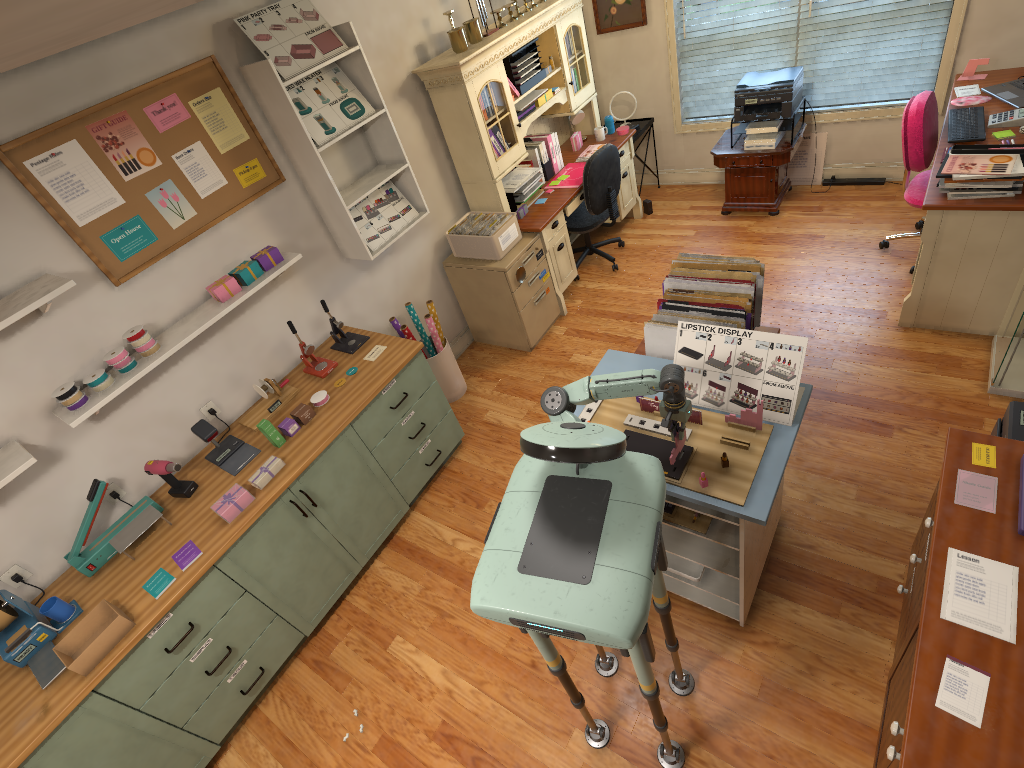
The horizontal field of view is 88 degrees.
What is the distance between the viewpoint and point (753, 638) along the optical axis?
6.944 feet

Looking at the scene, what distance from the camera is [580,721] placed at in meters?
2.08

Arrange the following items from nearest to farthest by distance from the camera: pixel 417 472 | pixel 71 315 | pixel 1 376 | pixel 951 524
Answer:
pixel 951 524 < pixel 1 376 < pixel 71 315 < pixel 417 472

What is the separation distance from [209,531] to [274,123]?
1.93 meters

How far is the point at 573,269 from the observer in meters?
4.05

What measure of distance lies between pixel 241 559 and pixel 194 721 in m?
0.69

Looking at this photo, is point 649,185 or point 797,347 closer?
point 797,347

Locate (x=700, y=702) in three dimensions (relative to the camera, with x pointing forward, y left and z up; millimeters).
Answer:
(2011, -717, -1212)

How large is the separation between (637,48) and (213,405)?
169.92 inches

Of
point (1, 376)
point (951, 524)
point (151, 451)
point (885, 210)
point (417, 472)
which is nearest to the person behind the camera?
point (951, 524)

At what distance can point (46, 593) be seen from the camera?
221.4 cm

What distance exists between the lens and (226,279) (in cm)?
246.1

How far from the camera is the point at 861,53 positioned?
3752 millimetres

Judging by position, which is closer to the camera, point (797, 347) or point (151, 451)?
point (797, 347)

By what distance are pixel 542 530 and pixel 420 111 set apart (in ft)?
9.92

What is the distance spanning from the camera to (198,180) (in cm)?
239.2

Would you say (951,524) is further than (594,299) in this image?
No

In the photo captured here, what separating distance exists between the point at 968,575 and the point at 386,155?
3138 millimetres

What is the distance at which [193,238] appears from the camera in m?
2.42

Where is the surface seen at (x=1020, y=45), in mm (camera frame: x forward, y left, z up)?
(3292, -3167, 2108)

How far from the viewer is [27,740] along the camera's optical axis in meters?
1.73

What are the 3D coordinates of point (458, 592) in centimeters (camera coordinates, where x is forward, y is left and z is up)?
(262.9, 26.6, -103.7)

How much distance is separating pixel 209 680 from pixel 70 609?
602mm
